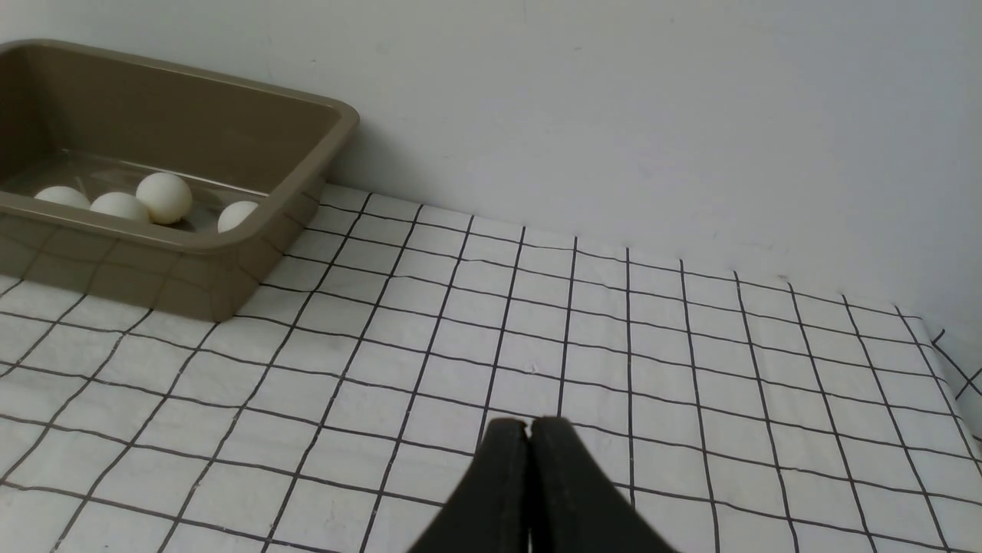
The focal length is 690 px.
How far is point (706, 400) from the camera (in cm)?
49.0
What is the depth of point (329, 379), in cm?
45.6
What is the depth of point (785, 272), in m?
0.619
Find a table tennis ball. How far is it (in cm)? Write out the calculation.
Position in the image: (162, 190)
Endpoints: (151, 175), (179, 218)
Size in pixels = sqrt((179 - 151)^2 + (218 - 175)^2) = 51 px
Real size: about 3.8 cm
Distance = focal length * real size / size in pixels = 690 * 3.8 / 51 = 51.4 cm
